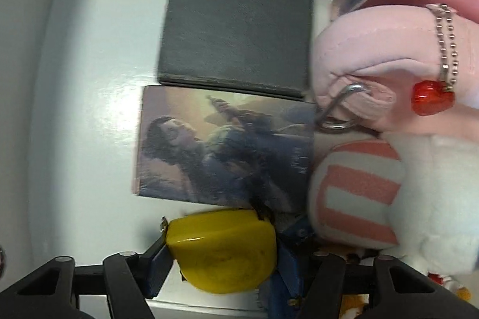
How wide should I open the fingers to get around the yellow tape measure (mm)? A rough figure will do. Number only. Answer: 45
Which object lies further away from the lens, the yellow tape measure or the pink plush? Answer: yellow tape measure
What's the distance from my viewpoint to the picture card box (mm)? A rough figure will do. Number only. Answer: 132
What's the distance from my viewpoint to the dark grey case (mm)? A rough figure will do. Number only. Answer: 123
Roughly how far is the yellow tape measure near x=222, y=244 from the pink plush near x=403, y=67 in the actual scene (mm)? A rough figure will do. Number only. Answer: 98
